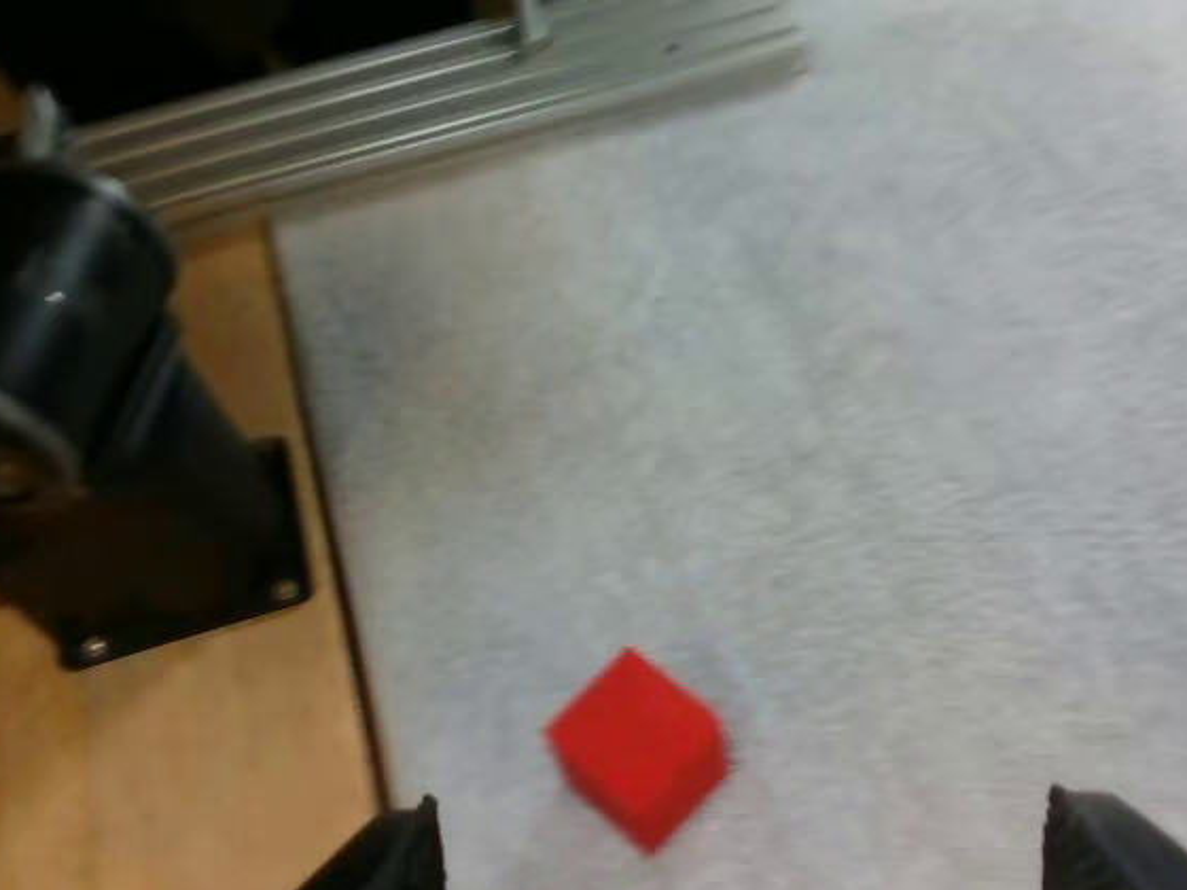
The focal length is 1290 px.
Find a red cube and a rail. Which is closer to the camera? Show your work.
Red cube: pixel (639, 749), depth ~ 37.9 cm
Rail: pixel (441, 83), depth ~ 59.6 cm
Depths: 37.9 < 59.6
Answer: red cube
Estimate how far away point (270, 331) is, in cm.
54.4
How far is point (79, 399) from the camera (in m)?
0.332
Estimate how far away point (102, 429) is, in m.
0.359
